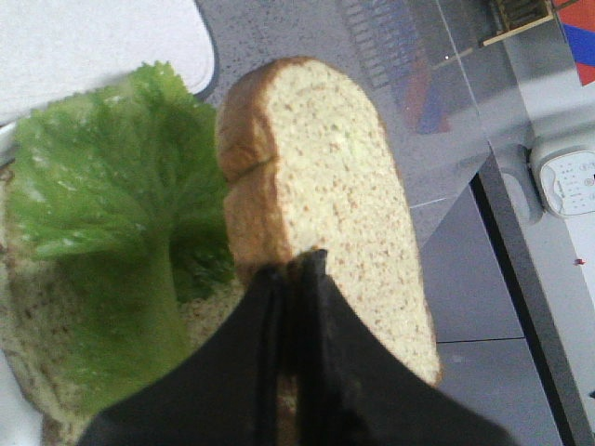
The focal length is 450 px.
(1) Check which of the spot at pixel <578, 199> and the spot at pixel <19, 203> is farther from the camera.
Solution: spot at pixel <578, 199>
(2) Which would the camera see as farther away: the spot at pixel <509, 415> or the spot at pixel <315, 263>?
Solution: spot at pixel <509, 415>
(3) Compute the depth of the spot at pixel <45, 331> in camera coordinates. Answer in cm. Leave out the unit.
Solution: 16
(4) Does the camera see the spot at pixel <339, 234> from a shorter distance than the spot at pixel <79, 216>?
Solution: Yes.
